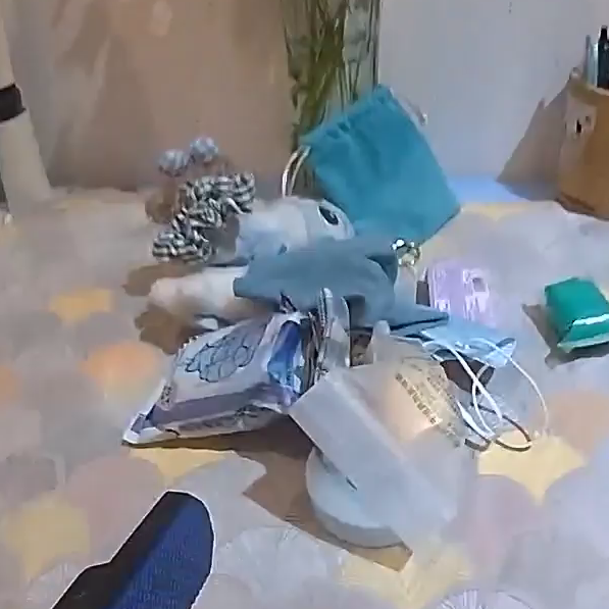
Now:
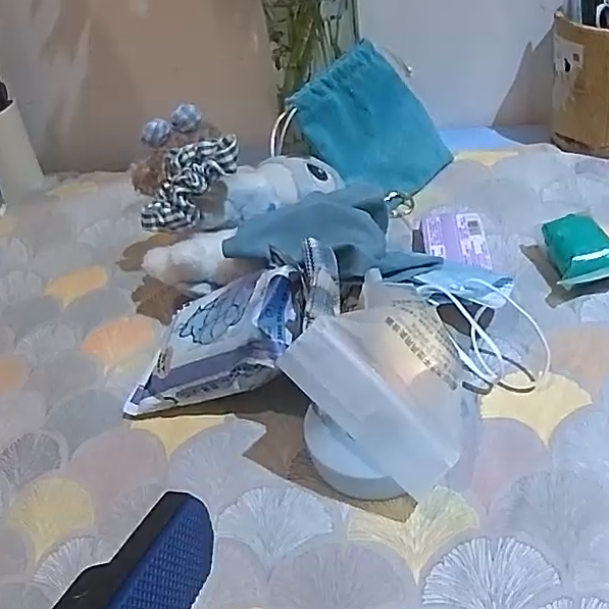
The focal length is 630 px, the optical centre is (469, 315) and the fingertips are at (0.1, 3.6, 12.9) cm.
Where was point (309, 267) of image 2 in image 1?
[322, 317]
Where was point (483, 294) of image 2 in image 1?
[485, 353]
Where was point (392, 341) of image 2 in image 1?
[400, 397]
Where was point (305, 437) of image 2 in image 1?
[306, 481]
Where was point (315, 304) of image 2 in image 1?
[327, 355]
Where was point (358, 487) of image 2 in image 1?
[356, 534]
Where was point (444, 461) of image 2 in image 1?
[441, 514]
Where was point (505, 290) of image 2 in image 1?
[507, 350]
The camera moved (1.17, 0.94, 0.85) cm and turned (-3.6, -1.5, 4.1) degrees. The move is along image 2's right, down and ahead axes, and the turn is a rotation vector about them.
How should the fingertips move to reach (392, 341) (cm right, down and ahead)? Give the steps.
Match in image 1: (400, 397)
Lens distortion: small
With the camera's turn undone = (400, 397) rotated by (3.6, 1.5, -4.1) degrees = (422, 361)
Parallax in x = 422 - 392 = 30 px
Pixels from centre = 422 - 469 = -47 px
Depth = (focal length * move right - pixels from centre * move ahead) / parallax = (630 * 1.17 - (-47) * 0.85) / 30 = (737.1 - (-39.95)) / 30 = 777.05 / 30 = 25.9 cm
Right of the camera = (x - centre x) * depth / focal length = (392 - 469) * 25.9 / 630 = -3.2 cm
Down from the camera = (y - centre y) * depth / focal length = (341 - 315) * 25.9 / 630 = 1.1 cm
From the fingertips = (right, down, depth) - fingertips = (-3.2, 1.1, 25.9) - (0.1, 3.6, 12.9) = (-3.3, -2.5, 13.0) cm
Between the fingers? no
